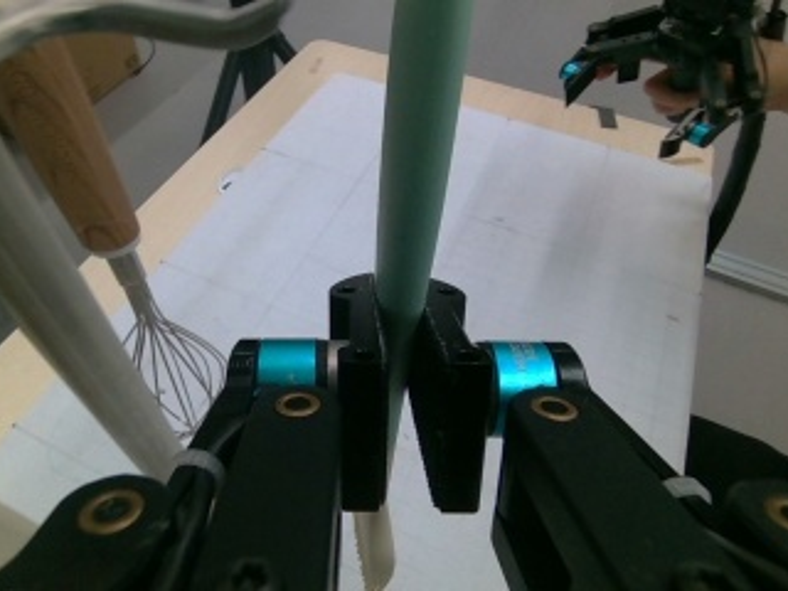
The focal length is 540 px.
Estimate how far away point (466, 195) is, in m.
0.605
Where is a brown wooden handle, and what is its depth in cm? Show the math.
Position in the image: (33, 89)
Edges: (35, 168), (101, 135)
Size in pixels = sqrt((101 - 35)**2 + (168 - 135)**2) = 74 px
True size ~ 2.3 cm
Distance from the camera = focal length * true size / size in pixels = 540 * 2.3 / 74 = 16.8 cm
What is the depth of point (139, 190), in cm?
152.4
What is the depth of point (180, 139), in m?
1.664
